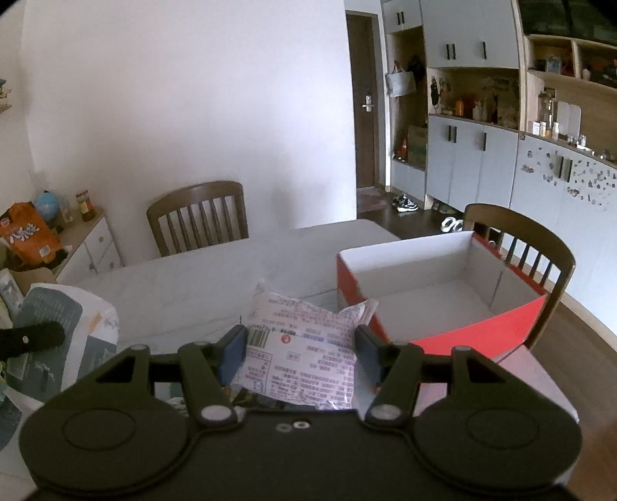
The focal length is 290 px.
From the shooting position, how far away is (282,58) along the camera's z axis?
3.471 feet

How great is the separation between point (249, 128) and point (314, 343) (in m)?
1.272

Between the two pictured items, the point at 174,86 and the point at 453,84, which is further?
the point at 453,84

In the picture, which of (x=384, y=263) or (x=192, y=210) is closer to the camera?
(x=384, y=263)

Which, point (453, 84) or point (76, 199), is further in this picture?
point (453, 84)

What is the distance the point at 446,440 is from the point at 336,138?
1.459 m

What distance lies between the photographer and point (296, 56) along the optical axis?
1.071 meters

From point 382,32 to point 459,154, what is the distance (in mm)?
1645

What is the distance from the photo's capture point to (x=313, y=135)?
1.298m

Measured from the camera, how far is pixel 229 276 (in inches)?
24.33

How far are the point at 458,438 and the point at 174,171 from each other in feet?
4.498

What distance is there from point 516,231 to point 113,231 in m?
1.690

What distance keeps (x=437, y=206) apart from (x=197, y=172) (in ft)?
7.709

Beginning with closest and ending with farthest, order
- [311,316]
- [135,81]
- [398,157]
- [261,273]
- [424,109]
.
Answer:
[311,316] < [261,273] < [135,81] < [424,109] < [398,157]

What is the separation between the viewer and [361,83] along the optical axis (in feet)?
8.762

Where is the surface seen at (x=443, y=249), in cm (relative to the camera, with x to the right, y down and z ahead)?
(26.1, -2.6, 48.6)

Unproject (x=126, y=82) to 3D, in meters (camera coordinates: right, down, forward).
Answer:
(-0.769, -0.788, 0.886)

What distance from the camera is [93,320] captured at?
181 millimetres

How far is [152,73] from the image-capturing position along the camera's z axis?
91.1 cm

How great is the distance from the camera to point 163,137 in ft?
3.547

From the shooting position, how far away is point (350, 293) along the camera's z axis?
0.413 m

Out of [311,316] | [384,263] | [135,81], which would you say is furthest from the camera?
[135,81]

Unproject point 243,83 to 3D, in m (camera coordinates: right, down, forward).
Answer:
(-0.261, -0.800, 1.074)
